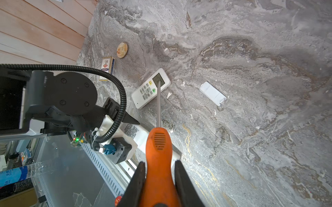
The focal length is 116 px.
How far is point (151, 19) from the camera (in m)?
0.388
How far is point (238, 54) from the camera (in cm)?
25.9
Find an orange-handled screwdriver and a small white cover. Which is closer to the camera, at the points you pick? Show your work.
Orange-handled screwdriver: at (159, 143), depth ≈ 8.9 cm
Small white cover: at (212, 93), depth ≈ 27.2 cm
Compare the depths: 8.9 < 27.2
Closer to the camera: orange-handled screwdriver
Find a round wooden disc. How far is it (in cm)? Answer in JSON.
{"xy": [122, 49], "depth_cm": 43.2}
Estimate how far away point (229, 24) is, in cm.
27.3
